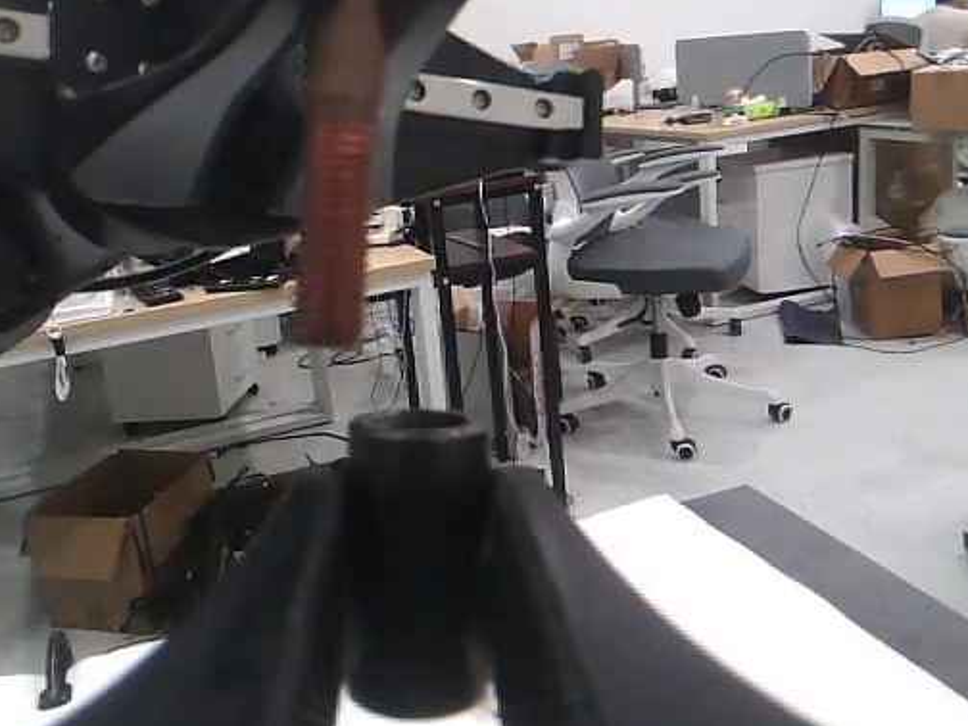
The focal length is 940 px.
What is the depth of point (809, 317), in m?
3.432
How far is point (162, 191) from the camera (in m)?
0.161
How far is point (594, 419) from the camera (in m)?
2.839
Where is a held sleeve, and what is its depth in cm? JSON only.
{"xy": [419, 561], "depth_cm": 10.6}
